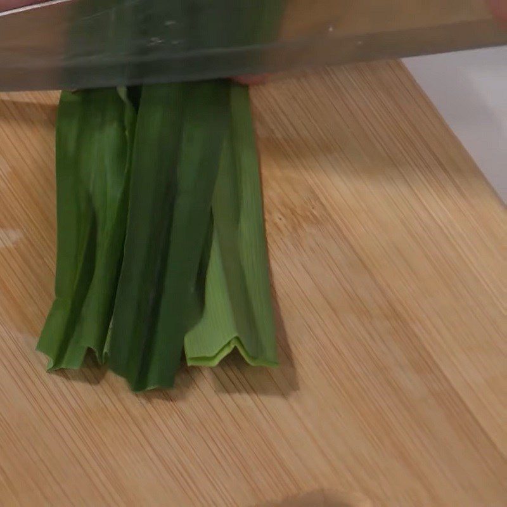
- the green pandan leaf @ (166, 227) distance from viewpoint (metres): 0.349
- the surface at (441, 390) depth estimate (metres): 0.367
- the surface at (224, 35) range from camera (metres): 0.347
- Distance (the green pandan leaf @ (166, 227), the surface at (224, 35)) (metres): 0.078
